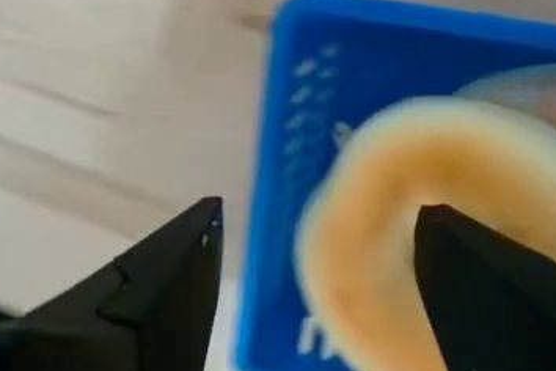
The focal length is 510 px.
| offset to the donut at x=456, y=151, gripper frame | right by 0.030 m, up by 0.012 m and forward by 0.008 m |
